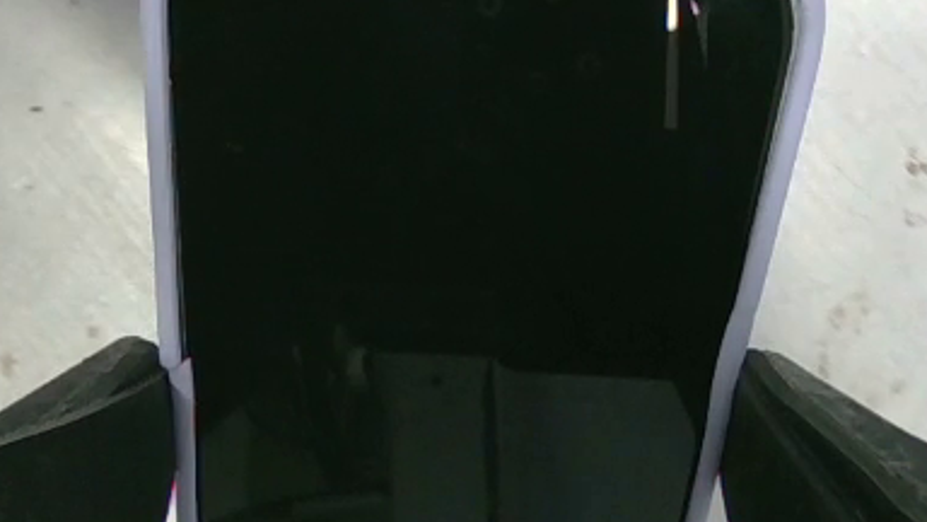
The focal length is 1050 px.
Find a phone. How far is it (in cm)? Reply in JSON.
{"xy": [486, 61], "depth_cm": 11.5}
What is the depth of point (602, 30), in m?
0.114
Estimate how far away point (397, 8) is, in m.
0.113
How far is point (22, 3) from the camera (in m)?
0.245
